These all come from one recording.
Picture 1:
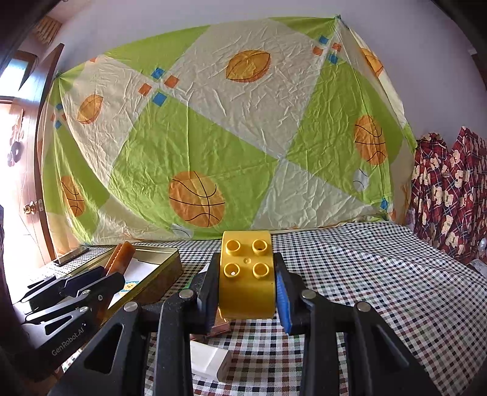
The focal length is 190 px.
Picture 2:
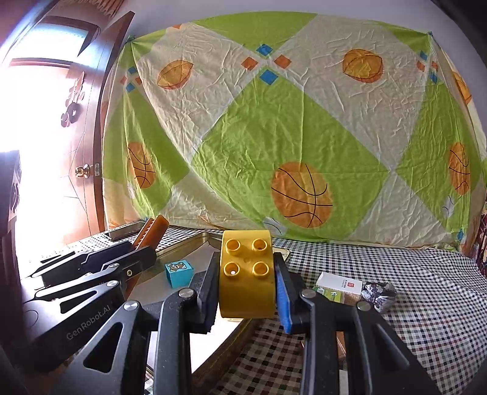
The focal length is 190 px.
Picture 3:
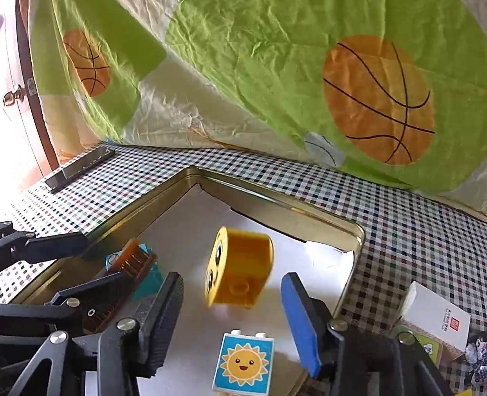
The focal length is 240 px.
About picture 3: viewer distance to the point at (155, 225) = 24.1 centimetres
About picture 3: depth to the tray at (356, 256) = 16.5 centimetres
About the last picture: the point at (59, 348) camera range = 4.9 centimetres
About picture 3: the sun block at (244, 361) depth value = 11.3 centimetres
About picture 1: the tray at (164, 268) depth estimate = 30.3 centimetres
